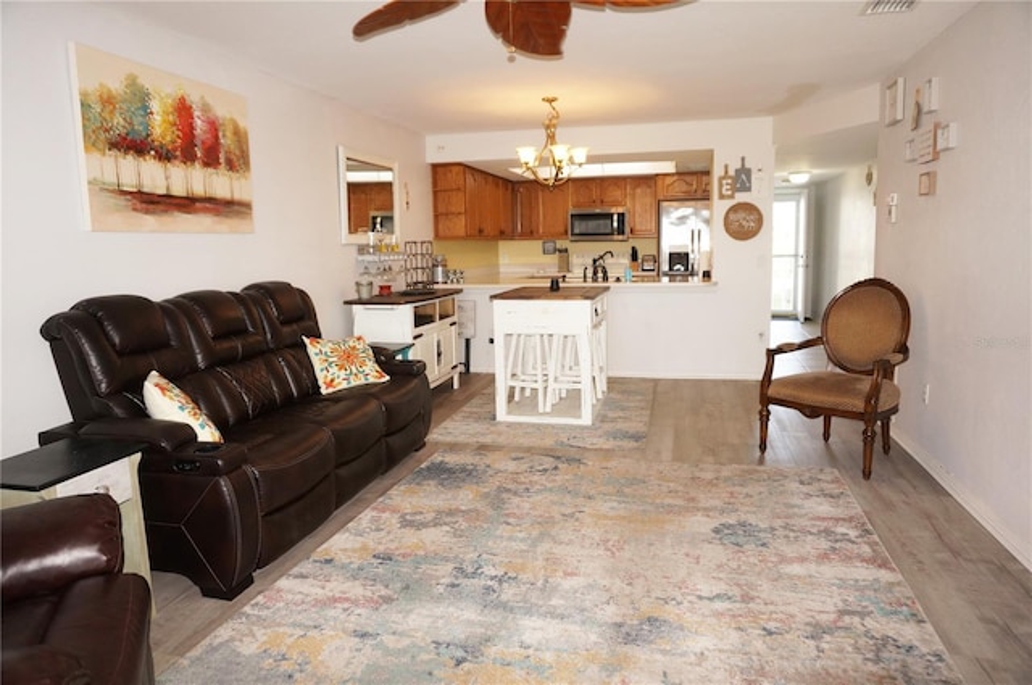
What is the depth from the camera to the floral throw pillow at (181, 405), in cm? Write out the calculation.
Edge pixels: (143, 383), (221, 443)
Real size across the view ~ 39.7 cm
Apparent size = sqrt((221 - 143)**2 + (443 - 383)**2) = 98 px
Focal length ~ 700 px
Depth = focal length * real size / apparent size = 700 * 39.7 / 98 = 283.6 cm
